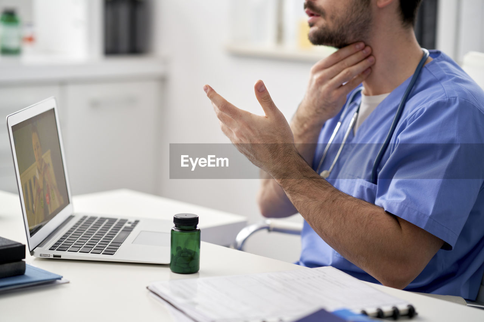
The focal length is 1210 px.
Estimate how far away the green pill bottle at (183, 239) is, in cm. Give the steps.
Opposite edges: (186, 213), (184, 273)
Real size ≈ 9.2 cm
Size in pixels = √((186 − 184)² + (273 − 213)²) = 60 px
Distance from the camera = focal length × real size / size in pixels = 1210 × 9.2 / 60 = 185.5 cm
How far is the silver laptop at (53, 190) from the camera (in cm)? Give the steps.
Opposite edges: (54, 98), (54, 259)
Real size ≈ 26.0 cm
Size in pixels = 259 − 98 = 161 px
Distance from the camera = focal length × real size / size in pixels = 1210 × 26.0 / 161 = 195.4 cm
